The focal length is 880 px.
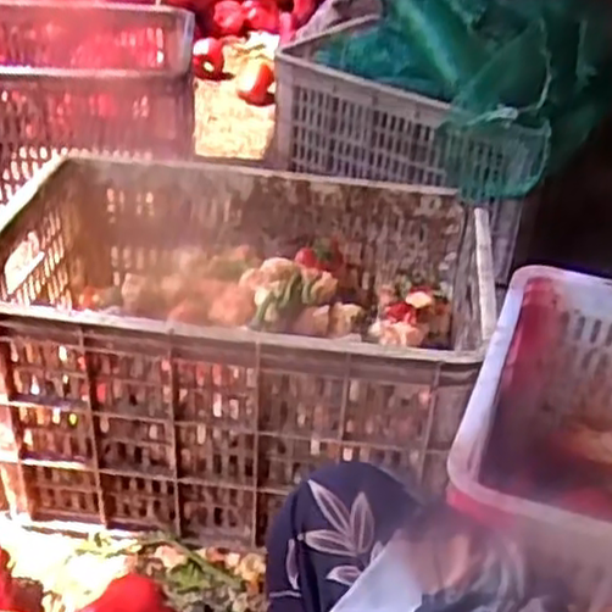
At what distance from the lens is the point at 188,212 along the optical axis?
1.157 m

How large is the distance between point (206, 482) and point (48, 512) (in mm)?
196

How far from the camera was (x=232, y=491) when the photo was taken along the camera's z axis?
0.921 metres

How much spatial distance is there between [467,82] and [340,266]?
18.42 inches

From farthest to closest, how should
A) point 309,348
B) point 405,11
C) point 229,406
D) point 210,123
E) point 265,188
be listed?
point 210,123 > point 405,11 > point 265,188 > point 229,406 > point 309,348

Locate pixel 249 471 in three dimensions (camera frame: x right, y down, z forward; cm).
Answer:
(-6.0, 17.4, 92.1)

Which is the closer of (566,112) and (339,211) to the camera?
(339,211)

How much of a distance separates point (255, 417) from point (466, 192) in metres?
0.662

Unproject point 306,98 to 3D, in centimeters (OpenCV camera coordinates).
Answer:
(0.2, -36.5, 157.1)

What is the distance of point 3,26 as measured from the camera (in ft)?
5.887

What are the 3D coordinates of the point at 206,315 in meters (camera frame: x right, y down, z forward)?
(-0.118, 0.011, 1.050)

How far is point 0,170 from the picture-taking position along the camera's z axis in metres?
1.486

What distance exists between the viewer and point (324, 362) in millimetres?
805

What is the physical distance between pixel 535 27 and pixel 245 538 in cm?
97.2

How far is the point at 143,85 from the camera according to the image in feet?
4.633

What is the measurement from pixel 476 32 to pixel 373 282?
0.515m

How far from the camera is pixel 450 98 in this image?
4.598 feet

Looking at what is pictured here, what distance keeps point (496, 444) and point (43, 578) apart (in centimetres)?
51.7

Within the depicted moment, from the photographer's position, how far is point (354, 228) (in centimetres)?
113.3

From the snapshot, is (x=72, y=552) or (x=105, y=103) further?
(x=105, y=103)

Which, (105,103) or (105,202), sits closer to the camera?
(105,202)

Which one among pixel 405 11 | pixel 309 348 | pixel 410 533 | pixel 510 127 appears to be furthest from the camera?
pixel 405 11

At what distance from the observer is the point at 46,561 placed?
3.117ft
